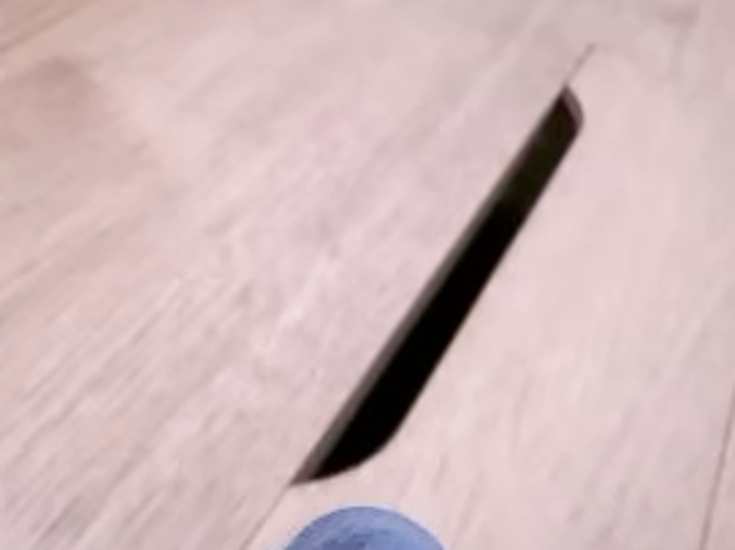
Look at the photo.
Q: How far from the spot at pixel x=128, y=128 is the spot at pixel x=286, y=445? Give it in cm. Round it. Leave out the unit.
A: 10
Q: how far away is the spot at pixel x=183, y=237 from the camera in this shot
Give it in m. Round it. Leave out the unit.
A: 0.22
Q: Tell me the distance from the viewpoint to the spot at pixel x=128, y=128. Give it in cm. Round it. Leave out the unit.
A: 24
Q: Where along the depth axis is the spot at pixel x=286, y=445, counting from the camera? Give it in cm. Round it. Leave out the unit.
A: 18
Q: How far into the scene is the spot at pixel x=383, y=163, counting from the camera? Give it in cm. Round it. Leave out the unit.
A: 26
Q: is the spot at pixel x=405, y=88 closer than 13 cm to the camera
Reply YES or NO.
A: NO
